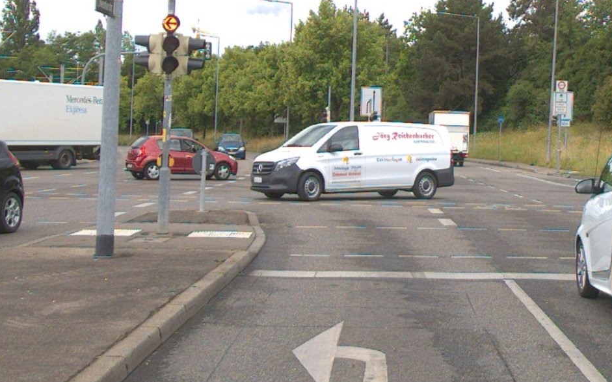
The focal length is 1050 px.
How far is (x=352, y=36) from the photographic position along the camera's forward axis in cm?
6936

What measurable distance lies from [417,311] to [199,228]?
805cm

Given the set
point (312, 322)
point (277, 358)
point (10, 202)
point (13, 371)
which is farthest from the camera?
point (10, 202)

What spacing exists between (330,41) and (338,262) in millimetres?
57722

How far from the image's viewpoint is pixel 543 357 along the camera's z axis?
7.20 meters

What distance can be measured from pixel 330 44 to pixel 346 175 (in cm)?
4513

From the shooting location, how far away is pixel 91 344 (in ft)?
23.1

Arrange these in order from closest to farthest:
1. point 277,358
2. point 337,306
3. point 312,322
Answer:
point 277,358 < point 312,322 < point 337,306

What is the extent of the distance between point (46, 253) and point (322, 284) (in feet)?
11.2

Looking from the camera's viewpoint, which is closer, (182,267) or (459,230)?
(182,267)

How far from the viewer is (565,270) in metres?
12.1

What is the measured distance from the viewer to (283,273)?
11.7 meters

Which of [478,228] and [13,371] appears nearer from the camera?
[13,371]

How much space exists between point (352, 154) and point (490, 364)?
61.0ft

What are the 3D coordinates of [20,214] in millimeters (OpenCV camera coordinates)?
(-4252, 315, 16224)

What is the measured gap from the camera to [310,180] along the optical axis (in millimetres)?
25073

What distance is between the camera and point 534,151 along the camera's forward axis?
69.1 meters

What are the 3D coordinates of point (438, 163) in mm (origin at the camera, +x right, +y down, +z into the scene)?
(3388, -672, 26838)

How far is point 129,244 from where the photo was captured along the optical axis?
1426 cm

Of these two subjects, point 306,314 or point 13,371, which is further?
point 306,314

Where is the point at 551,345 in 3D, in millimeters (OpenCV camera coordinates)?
(1819, 1096, 7710)

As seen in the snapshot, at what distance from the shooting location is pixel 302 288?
35.1ft

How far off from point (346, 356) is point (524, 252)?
715 centimetres
